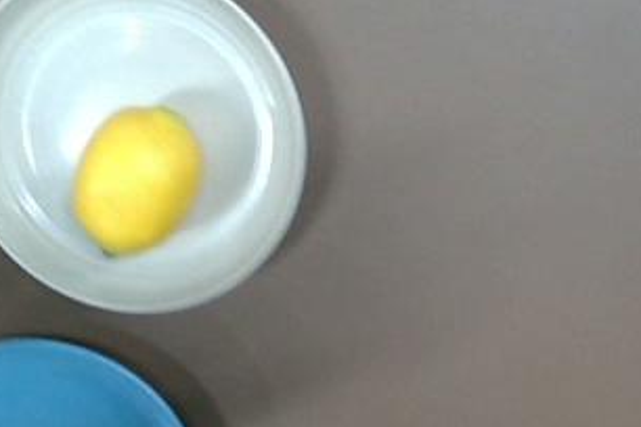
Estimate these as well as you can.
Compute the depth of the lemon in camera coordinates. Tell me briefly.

From the lens, the lemon is about 41.0 cm away.

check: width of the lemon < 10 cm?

Yes.

